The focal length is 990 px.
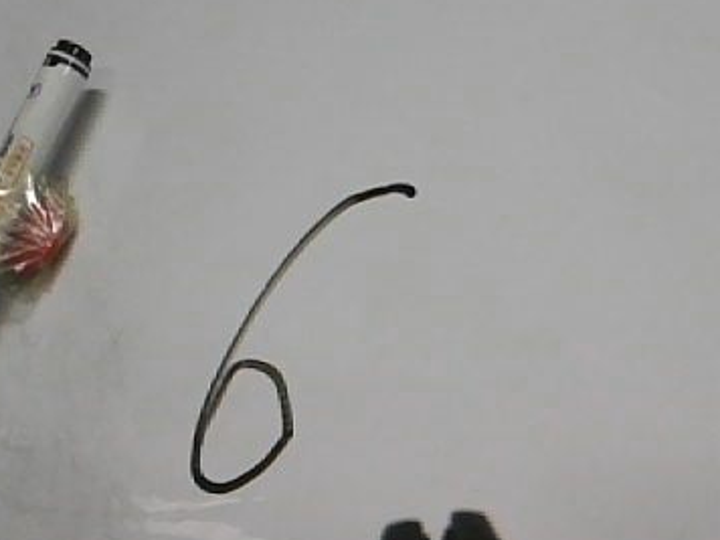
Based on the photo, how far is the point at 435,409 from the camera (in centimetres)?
27.7

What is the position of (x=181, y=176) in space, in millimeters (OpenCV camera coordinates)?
(-63, -33, 359)

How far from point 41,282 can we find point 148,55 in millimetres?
95

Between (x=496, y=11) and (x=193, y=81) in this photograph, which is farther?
(x=193, y=81)

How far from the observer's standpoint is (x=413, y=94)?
324 mm

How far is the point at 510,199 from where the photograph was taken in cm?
29.2

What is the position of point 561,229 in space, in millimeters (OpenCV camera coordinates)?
(57, -12, 280)

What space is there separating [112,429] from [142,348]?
0.092 ft

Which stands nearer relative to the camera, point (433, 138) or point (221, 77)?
point (433, 138)

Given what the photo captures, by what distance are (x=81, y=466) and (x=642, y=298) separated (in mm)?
189

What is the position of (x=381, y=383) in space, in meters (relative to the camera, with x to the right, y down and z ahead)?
(0.006, 0.033, 0.289)

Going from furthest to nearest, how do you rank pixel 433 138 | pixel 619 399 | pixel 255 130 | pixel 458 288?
pixel 255 130 → pixel 433 138 → pixel 458 288 → pixel 619 399

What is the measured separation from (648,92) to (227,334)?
15.0 cm

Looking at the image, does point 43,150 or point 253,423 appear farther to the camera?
point 43,150

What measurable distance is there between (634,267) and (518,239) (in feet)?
0.117

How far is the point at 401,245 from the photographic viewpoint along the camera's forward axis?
304 millimetres

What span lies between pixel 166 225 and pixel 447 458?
141 millimetres

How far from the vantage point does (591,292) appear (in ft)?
0.881

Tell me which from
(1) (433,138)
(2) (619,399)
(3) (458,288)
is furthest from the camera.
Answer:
(1) (433,138)

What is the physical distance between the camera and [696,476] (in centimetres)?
23.7

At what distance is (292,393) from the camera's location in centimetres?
30.2

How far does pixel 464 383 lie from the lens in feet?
0.907

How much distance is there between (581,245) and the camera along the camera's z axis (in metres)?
0.275
